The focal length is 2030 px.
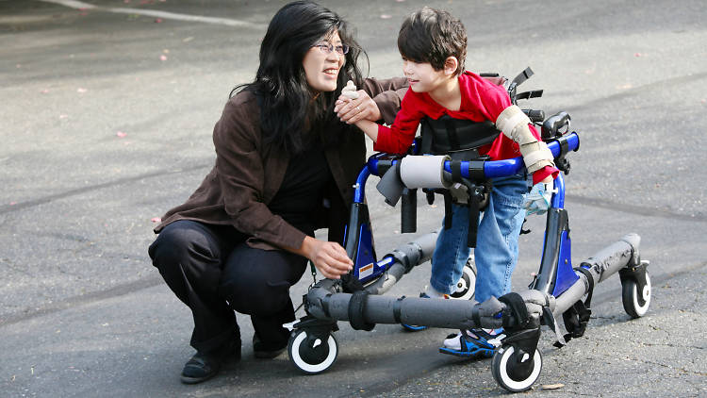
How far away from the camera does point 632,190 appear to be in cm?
1186

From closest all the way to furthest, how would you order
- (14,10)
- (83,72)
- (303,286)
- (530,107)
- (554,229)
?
(554,229)
(303,286)
(530,107)
(83,72)
(14,10)

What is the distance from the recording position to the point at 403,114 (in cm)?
752

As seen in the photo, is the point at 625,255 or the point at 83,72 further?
the point at 83,72

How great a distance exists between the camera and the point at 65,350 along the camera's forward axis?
869 cm

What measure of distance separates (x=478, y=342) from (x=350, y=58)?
1250 mm

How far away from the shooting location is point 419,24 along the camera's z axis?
700cm

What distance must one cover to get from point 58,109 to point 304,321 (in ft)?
33.3

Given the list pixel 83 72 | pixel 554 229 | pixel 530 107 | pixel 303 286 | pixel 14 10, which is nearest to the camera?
pixel 554 229

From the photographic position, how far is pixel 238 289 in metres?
7.59

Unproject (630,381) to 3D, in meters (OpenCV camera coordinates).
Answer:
(0.99, 0.65, 7.25)

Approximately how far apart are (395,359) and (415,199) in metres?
0.75

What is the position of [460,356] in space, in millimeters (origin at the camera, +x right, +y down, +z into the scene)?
(413, 609, 7832)

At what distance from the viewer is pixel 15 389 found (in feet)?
26.1

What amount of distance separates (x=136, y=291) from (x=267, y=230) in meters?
2.42

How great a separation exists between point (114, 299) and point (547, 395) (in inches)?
128

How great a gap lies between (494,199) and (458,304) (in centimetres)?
68

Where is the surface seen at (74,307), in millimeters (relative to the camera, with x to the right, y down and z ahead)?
(-1322, 517, 9641)

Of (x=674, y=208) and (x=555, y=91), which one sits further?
(x=555, y=91)

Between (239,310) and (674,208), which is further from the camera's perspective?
(674,208)

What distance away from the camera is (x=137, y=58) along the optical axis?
21.0 m

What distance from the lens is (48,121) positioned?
16.7 m

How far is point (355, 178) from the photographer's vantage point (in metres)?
8.13
